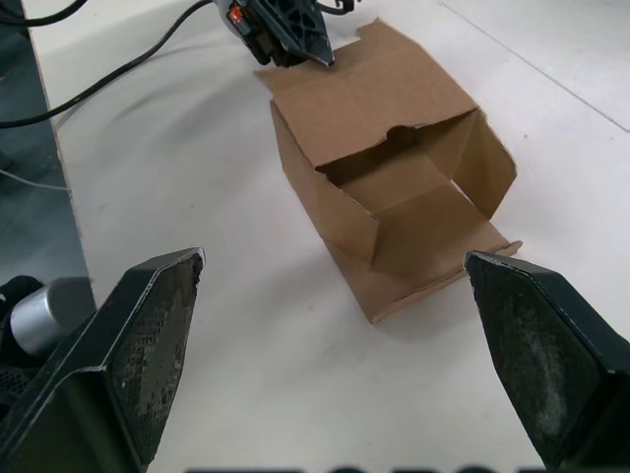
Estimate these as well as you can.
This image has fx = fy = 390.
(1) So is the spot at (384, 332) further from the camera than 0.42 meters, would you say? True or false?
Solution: False
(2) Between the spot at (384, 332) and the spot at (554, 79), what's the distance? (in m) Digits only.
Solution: 0.252
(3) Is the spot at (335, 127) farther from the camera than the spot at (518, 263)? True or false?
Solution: True
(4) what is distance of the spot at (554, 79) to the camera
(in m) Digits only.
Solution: 0.299
